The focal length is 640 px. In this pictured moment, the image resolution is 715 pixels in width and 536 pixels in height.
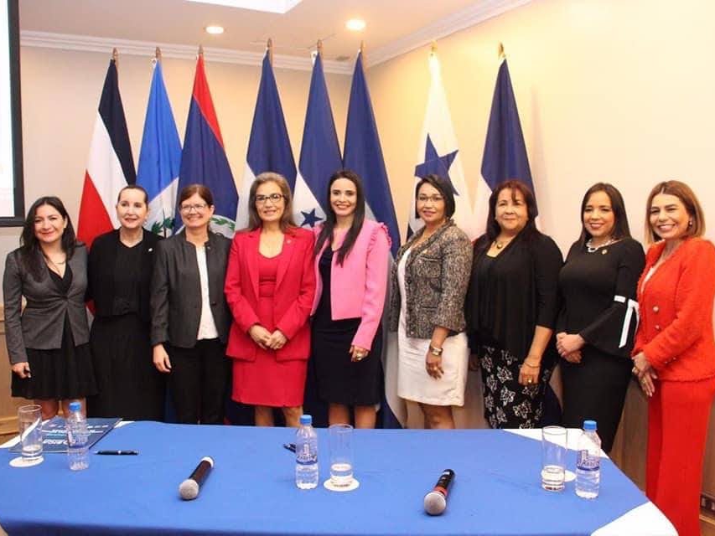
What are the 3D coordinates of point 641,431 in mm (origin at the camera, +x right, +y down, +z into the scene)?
(1273, 735, 2890)

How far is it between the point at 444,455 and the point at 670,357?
1040mm

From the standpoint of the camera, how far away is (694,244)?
2.27 metres

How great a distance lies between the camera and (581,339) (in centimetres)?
252

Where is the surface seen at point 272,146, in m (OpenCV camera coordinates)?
(-0.47, -0.67, 3.54)

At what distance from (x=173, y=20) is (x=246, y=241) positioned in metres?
1.67

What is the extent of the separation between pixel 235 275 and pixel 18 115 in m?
1.15

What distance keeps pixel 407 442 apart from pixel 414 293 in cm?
112

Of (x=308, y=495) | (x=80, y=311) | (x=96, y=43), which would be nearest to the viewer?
(x=308, y=495)

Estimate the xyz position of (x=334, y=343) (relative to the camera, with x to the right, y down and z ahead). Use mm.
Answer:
(-111, 356, 2996)

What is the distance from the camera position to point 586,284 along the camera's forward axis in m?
2.54

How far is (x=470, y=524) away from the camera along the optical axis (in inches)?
54.1

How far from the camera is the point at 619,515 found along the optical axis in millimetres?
1414

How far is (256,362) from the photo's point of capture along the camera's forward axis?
2.95 m

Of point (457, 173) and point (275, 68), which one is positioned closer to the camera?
point (457, 173)

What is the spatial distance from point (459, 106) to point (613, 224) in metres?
1.64

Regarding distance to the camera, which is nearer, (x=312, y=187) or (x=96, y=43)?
(x=312, y=187)

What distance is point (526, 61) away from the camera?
3.42 m

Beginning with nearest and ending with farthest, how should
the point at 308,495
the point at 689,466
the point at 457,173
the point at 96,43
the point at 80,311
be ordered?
the point at 308,495 → the point at 689,466 → the point at 80,311 → the point at 457,173 → the point at 96,43

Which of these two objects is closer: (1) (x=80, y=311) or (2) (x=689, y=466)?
(2) (x=689, y=466)

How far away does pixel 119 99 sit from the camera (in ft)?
11.7

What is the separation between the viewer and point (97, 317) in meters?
2.94

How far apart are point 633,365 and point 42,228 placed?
2548mm
